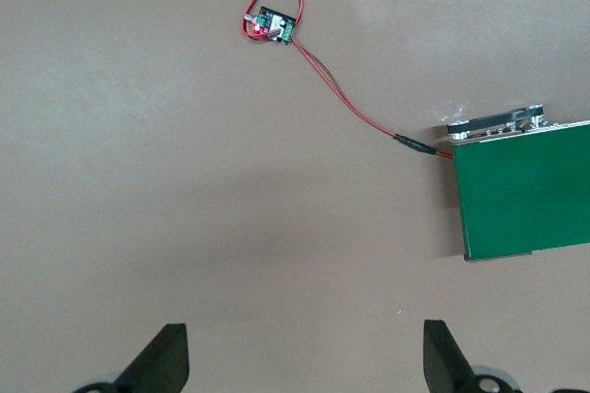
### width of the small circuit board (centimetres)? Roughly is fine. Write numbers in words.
Three centimetres

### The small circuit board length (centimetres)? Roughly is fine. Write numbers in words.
Five centimetres

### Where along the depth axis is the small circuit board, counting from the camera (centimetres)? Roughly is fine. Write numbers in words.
Fifty-two centimetres

